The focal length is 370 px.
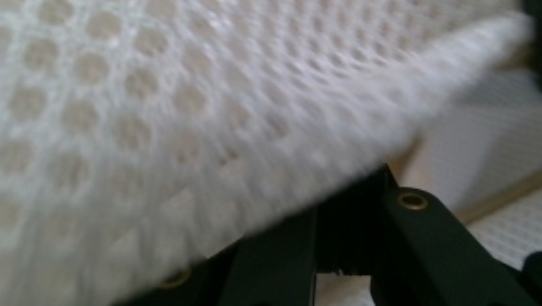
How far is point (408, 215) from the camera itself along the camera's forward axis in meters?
0.068

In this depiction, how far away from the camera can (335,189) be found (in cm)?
8.2

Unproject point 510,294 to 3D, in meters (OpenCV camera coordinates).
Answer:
(0.032, 0.019, 0.048)

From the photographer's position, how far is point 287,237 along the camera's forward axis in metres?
0.068

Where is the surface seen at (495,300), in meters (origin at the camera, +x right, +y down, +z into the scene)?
(0.029, 0.019, 0.047)

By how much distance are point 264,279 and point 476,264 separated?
0.104ft

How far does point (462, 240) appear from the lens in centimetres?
5.9

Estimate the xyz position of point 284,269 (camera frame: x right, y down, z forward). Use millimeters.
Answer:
(2, 18, 58)

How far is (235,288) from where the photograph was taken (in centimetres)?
5.4

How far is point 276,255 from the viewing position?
0.202 feet

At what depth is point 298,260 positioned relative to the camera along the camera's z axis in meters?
0.060

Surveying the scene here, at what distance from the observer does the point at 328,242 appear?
0.276ft

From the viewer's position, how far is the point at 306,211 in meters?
0.077
